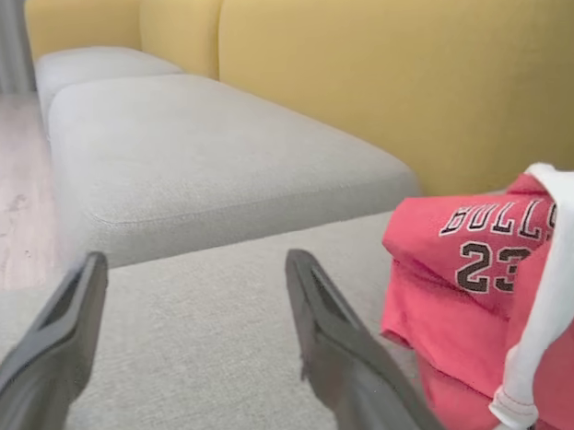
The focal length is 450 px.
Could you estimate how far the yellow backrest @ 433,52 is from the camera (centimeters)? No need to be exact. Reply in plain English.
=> Seen from the camera, the yellow backrest @ 433,52 lies at a depth of 80cm.
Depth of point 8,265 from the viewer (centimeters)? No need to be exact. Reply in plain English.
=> Point 8,265 is at a depth of 101cm.
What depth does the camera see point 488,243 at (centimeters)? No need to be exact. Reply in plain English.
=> Seen from the camera, point 488,243 lies at a depth of 26cm.
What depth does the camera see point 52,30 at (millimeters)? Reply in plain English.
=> The distance from the camera to point 52,30 is 2452mm.
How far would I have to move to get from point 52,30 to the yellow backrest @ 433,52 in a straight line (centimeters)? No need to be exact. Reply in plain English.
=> The Euclidean distance from point 52,30 to the yellow backrest @ 433,52 measures 244cm.
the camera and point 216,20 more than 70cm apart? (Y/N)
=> Y
